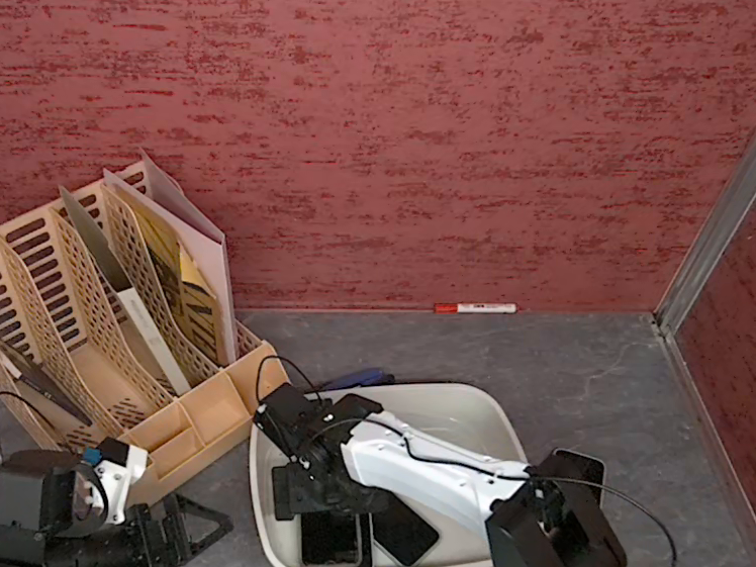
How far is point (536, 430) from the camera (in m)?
1.096
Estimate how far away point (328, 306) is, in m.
1.271
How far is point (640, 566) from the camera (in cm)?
95.6
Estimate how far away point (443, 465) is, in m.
0.627
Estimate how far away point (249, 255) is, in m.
1.188
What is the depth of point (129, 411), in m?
1.108
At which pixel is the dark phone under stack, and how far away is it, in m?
(342, 539), 0.941 m
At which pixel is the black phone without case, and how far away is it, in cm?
(398, 534), 97.1 cm
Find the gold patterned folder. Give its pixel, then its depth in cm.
(196, 240), 90.2 cm
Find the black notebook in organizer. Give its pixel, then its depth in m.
(35, 373), 1.124 m
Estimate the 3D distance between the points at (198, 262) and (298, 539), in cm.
38.1
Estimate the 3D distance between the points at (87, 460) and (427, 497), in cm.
32.9
